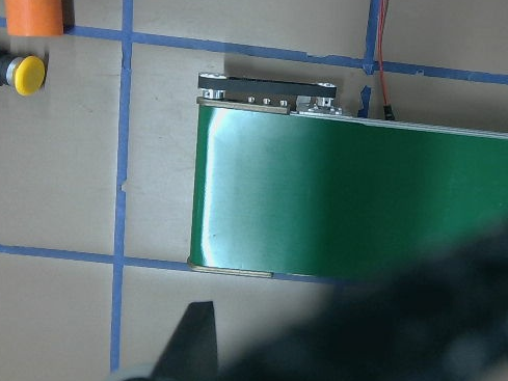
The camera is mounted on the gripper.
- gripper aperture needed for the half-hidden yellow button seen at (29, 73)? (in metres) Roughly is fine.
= 0.04
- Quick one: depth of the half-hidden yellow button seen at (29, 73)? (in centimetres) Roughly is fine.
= 46
